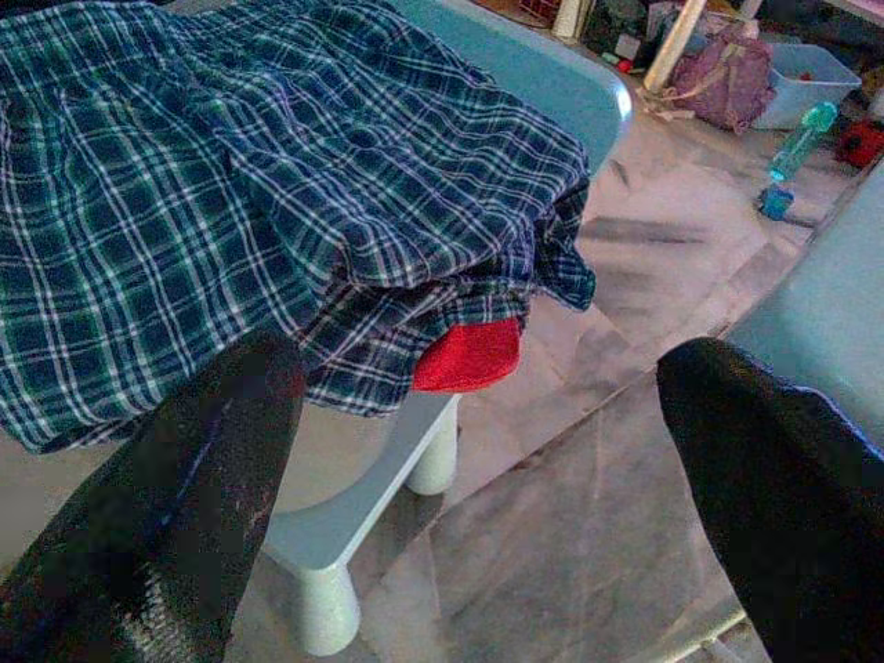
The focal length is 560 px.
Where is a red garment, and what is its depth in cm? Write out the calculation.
Location: (474, 355)
Edge pixels: (419, 363), (519, 351)
Apparent size = √((519 − 419)² + (363 − 351)²) = 101 px
Physical size ≈ 4.7 cm
Distance = focal length × physical size / apparent size = 560 × 4.7 / 101 = 26.1 cm
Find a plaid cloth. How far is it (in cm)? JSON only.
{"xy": [296, 166], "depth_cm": 21.7}
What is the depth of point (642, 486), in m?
0.898
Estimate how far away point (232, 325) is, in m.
0.197
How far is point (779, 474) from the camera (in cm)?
7.1
